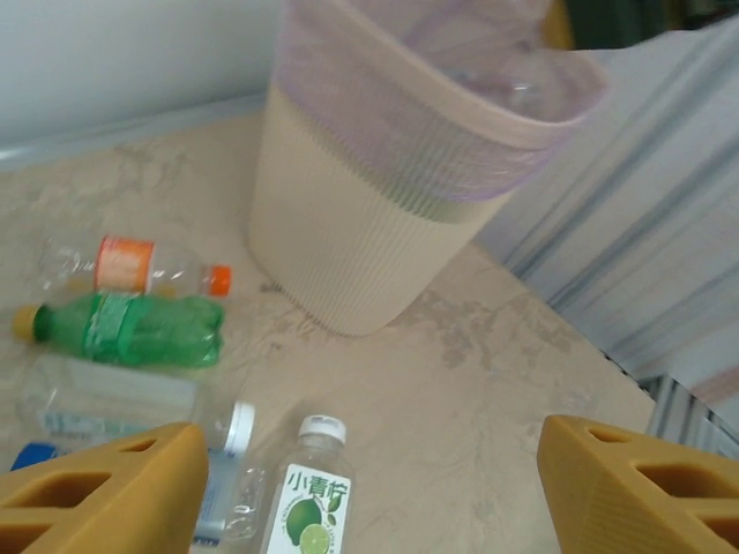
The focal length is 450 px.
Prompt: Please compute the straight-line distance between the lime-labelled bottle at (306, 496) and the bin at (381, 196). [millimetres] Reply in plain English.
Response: The Euclidean distance from the lime-labelled bottle at (306, 496) to the bin at (381, 196) measures 235 mm.

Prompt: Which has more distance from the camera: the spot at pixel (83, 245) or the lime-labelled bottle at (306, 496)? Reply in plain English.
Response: As for the lime-labelled bottle at (306, 496) and the spot at pixel (83, 245), the farther away is the spot at pixel (83, 245).

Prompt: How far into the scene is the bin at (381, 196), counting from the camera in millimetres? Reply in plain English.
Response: Measured from the camera, the bin at (381, 196) is 344 mm away.

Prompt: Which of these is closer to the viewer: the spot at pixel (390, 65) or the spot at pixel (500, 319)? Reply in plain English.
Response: In the depth comparison of the spot at pixel (390, 65) and the spot at pixel (500, 319), the closer one is the spot at pixel (390, 65).

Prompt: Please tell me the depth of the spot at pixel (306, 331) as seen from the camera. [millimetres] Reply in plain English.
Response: The image puts the spot at pixel (306, 331) at a depth of 481 mm.

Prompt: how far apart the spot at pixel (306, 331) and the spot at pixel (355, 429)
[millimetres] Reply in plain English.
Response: As the crow flies, the spot at pixel (306, 331) to the spot at pixel (355, 429) is 114 mm.

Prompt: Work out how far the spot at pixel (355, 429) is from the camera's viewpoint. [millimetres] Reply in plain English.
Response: The camera is separated from the spot at pixel (355, 429) by 432 mm.

